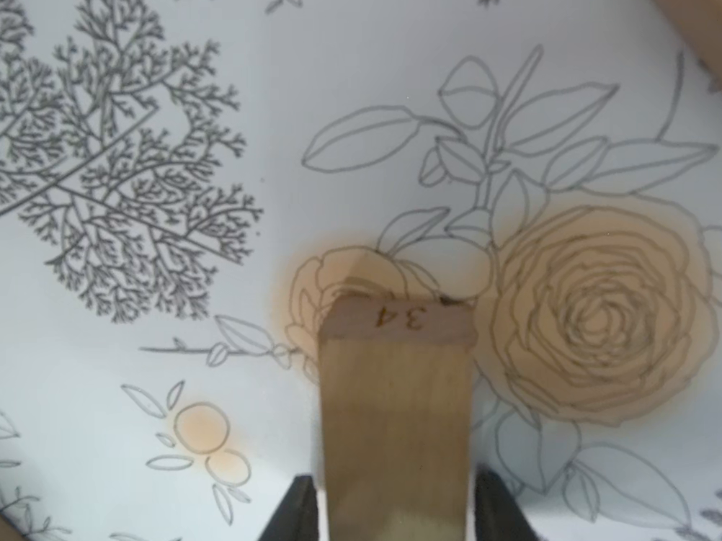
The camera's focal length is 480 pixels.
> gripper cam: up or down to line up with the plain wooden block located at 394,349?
In the picture, up.
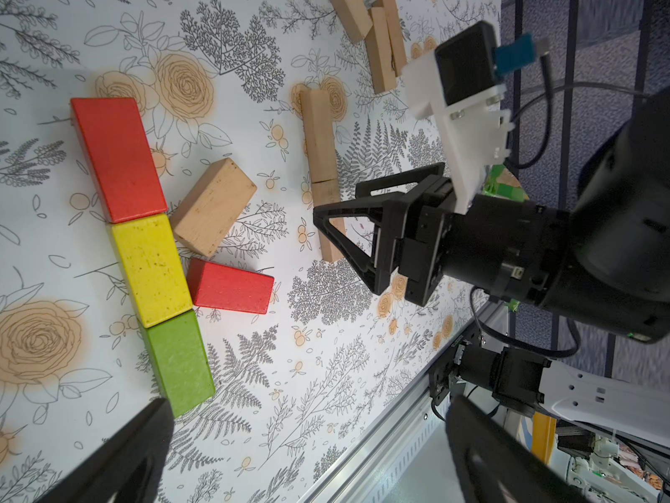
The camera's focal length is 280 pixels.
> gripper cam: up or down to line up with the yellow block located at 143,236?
In the picture, up.
